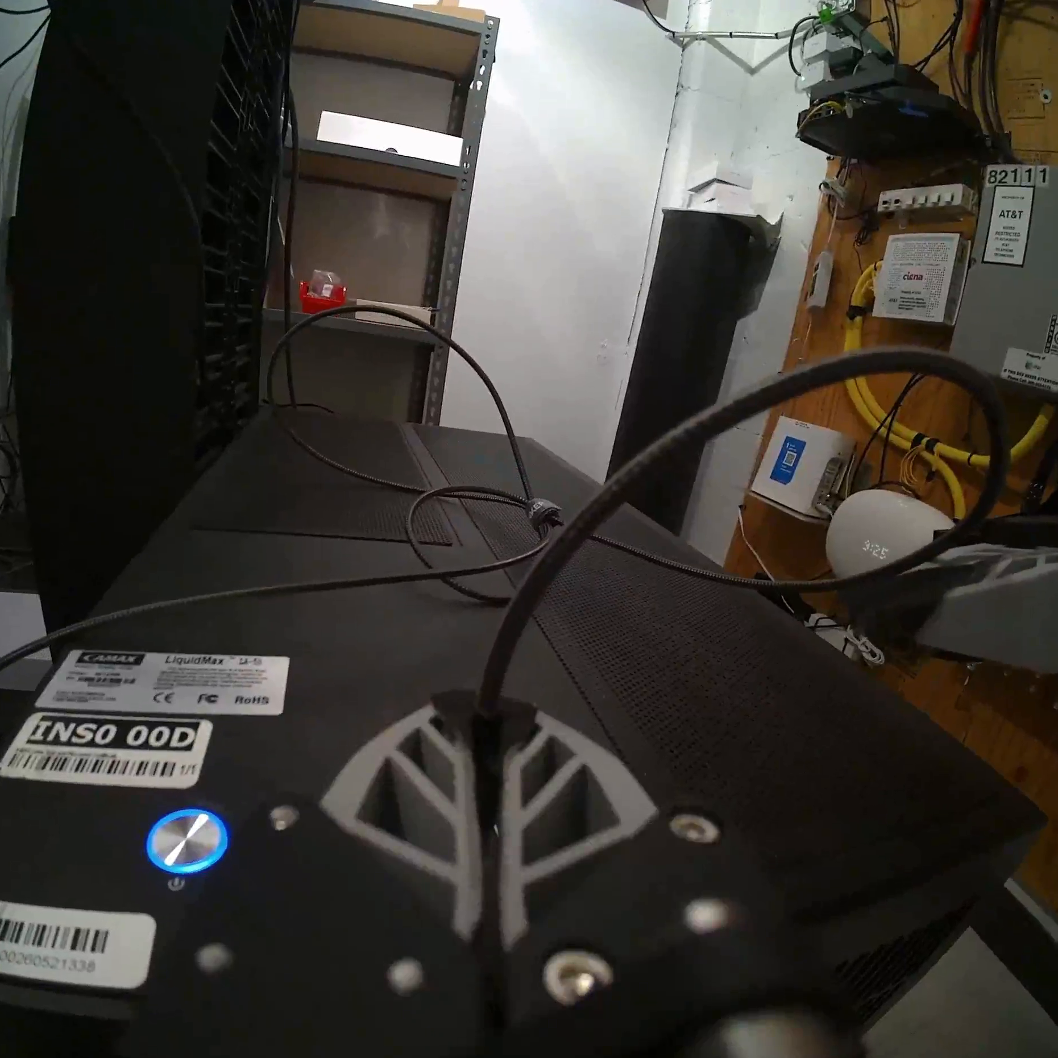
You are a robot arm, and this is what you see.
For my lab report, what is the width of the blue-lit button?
18 mm.
